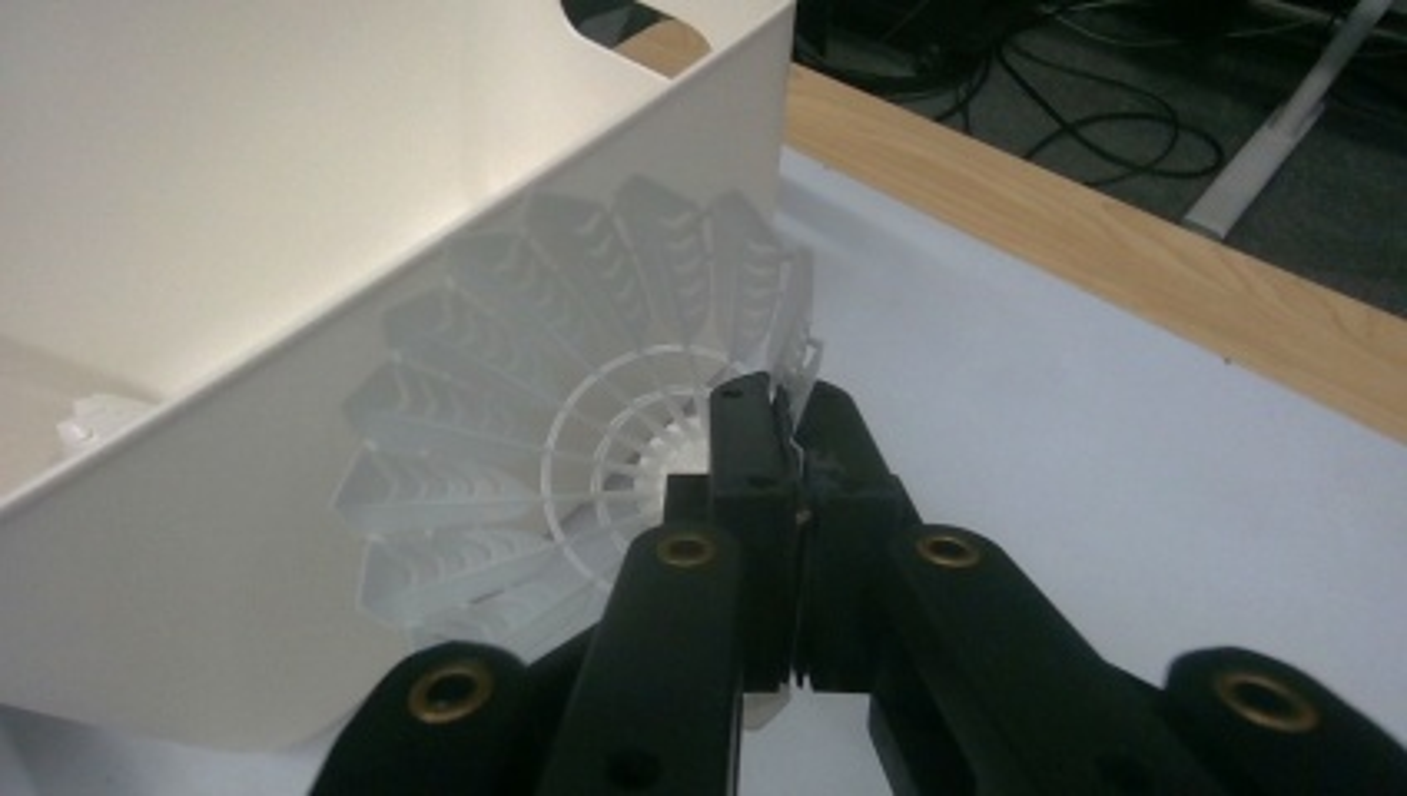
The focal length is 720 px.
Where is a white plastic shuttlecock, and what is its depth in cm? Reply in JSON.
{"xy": [529, 409], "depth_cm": 16.0}
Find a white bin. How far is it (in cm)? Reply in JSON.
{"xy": [250, 144], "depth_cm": 26.8}
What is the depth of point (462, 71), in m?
0.314
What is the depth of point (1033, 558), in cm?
24.7
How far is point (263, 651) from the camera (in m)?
0.171
